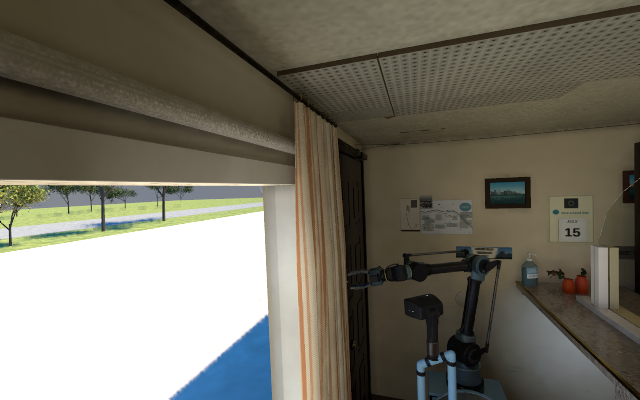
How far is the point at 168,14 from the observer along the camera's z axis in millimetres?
514

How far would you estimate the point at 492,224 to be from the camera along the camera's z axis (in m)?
2.083

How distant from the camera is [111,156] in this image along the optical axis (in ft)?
1.300

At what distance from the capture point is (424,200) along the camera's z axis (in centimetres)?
221.8

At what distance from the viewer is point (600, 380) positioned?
192.5 cm

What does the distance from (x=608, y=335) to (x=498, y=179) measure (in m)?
1.064

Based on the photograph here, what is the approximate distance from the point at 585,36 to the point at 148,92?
3.131 feet

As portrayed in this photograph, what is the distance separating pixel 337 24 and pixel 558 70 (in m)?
0.754

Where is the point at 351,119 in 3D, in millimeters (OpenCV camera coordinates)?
(158, -404, 1452)

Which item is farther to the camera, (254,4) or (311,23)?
(311,23)

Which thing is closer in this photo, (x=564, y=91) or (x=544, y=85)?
(x=544, y=85)

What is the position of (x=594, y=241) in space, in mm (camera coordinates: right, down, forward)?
(1805, 273, 1902)

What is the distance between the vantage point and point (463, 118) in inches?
61.43

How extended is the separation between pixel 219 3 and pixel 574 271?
2.507m

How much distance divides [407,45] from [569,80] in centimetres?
68.6

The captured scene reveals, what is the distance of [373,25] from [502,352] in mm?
2411

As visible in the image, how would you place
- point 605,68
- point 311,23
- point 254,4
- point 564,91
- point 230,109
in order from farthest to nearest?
point 564,91
point 605,68
point 230,109
point 311,23
point 254,4

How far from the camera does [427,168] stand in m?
2.203

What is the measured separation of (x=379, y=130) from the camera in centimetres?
179.7

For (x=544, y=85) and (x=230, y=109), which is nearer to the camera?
(x=230, y=109)

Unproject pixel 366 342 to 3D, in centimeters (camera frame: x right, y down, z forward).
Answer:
(37.6, 115.4, 234.3)

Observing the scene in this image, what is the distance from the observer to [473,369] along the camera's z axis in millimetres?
1599

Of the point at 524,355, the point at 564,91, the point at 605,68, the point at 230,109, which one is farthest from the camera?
the point at 524,355
